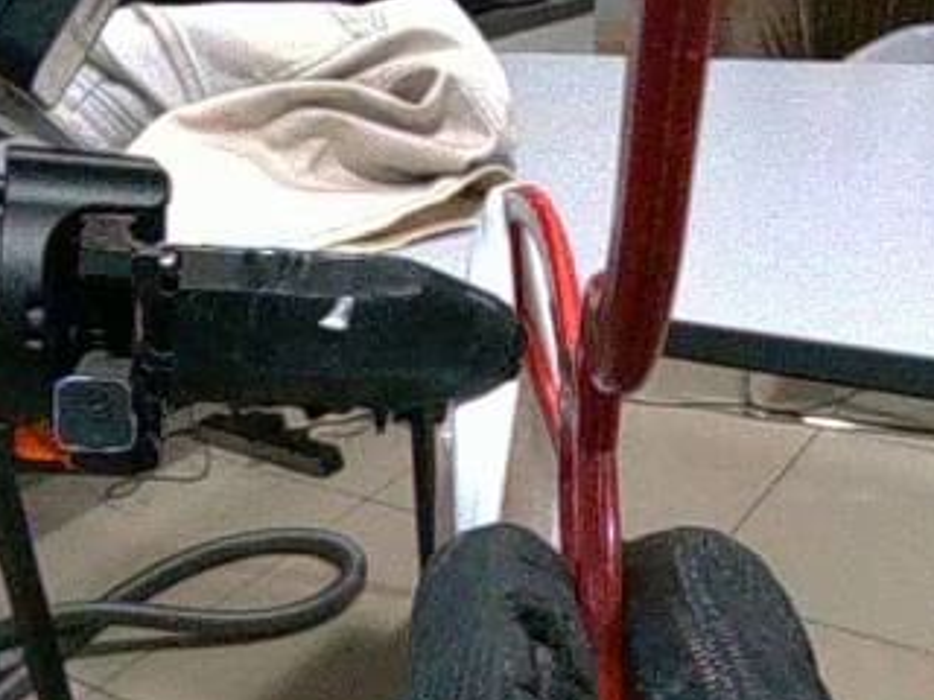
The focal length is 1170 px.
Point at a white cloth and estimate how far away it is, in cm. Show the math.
Position in the image: (313, 126)
Edges: (78, 137), (509, 111)
Apparent size = sqrt((509 - 78)**2 + (137 - 111)**2) = 432 px
Real size ~ 27.9 cm
Distance = focal length * real size / apparent size = 1170 * 27.9 / 432 = 75.6 cm
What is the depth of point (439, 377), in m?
0.225
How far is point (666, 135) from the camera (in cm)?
6.5
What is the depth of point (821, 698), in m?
0.074
